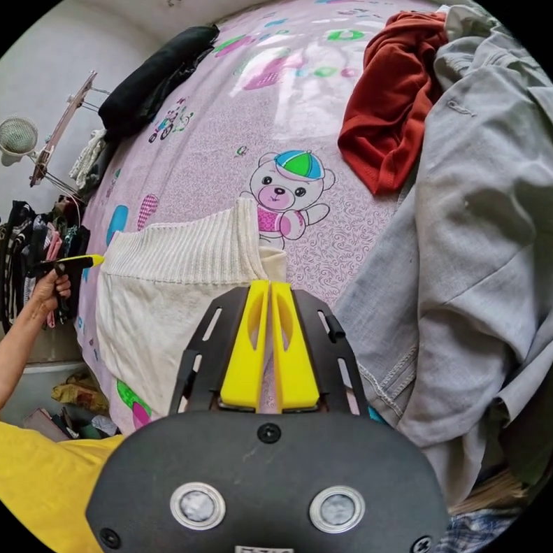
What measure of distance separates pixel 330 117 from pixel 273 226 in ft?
0.570

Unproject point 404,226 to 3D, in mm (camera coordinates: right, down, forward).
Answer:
(112, -43, 148)

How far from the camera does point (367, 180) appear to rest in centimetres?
18.2

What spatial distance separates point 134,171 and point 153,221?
0.923 feet

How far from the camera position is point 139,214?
356mm

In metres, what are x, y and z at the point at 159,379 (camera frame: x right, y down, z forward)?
(-0.167, 0.148, 0.226)

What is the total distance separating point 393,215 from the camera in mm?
154

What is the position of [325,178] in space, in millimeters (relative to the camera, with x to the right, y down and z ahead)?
(56, -110, 203)

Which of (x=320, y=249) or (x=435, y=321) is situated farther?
(x=320, y=249)

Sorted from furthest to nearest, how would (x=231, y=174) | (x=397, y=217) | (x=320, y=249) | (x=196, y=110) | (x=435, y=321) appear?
(x=196, y=110) > (x=231, y=174) > (x=320, y=249) > (x=397, y=217) > (x=435, y=321)

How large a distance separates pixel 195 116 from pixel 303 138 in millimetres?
304

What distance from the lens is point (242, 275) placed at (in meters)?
0.191

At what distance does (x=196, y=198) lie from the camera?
0.278m

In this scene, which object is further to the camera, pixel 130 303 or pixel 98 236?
pixel 98 236

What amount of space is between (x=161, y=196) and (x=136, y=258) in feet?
0.431

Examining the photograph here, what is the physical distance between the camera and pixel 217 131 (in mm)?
288

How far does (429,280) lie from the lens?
112 millimetres

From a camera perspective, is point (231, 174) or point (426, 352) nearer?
point (426, 352)

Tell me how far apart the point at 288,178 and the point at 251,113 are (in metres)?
0.172

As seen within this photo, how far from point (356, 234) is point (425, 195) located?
0.256 ft

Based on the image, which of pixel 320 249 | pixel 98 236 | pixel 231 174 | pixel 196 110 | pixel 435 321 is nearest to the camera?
pixel 435 321

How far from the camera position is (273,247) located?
0.710 ft

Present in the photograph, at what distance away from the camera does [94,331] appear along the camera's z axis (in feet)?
1.395
